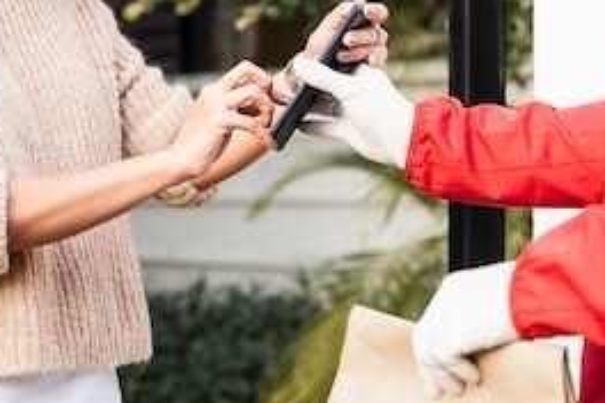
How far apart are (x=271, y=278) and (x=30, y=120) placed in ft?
16.4

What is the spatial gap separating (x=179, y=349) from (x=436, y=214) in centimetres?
147

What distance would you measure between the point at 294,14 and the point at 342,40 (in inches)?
170

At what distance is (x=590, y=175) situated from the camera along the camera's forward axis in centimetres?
190

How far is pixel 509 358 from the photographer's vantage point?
63.6 inches

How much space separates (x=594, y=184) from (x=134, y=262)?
0.62 metres

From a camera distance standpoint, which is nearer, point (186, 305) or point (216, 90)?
point (216, 90)

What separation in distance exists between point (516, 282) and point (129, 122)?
0.89 m

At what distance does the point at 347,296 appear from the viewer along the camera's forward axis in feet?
18.7

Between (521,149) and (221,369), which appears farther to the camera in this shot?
(221,369)

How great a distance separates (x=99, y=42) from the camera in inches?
90.9

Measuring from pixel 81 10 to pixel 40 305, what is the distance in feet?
1.39

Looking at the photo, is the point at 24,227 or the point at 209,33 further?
the point at 209,33

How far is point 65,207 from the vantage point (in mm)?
2004

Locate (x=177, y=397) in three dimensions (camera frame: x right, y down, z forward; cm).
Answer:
(-44, 69, 650)

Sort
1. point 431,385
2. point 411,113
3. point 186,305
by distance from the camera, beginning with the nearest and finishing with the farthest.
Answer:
point 431,385, point 411,113, point 186,305

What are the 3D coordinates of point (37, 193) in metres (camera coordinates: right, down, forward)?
(-0.29, -0.01, 2.00)

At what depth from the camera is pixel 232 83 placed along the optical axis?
212 centimetres

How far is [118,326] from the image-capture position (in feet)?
7.16

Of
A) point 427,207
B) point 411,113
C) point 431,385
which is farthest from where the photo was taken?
point 427,207

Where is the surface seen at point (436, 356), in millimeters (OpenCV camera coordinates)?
(118, 136, 1636)

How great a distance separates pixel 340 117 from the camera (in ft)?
6.80

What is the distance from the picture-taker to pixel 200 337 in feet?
22.0
